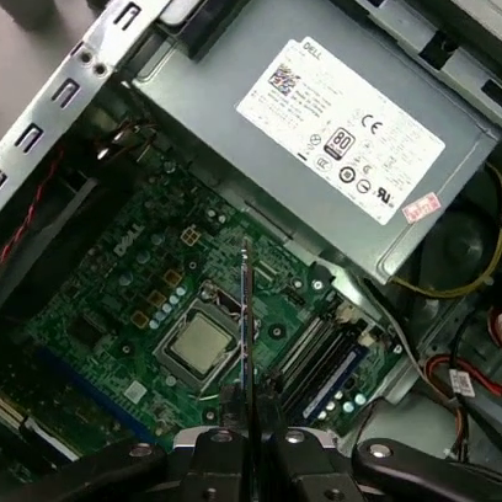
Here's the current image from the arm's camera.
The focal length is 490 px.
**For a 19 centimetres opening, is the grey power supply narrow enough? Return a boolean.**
true

